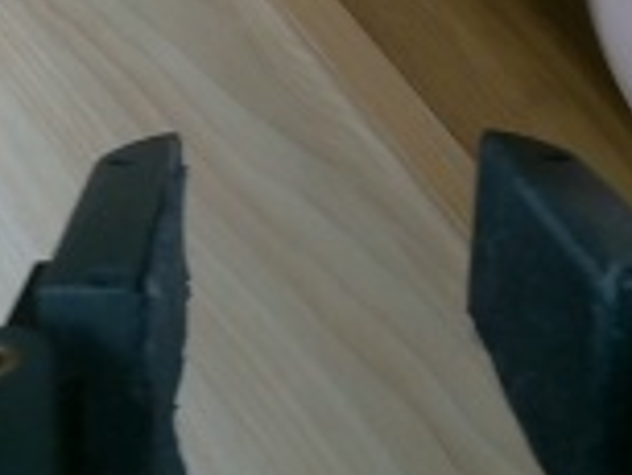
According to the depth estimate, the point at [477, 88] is 34 cm from the camera.
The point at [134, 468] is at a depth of 8 cm.
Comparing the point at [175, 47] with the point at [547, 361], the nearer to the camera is the point at [547, 361].
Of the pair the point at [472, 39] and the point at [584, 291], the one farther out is the point at [472, 39].
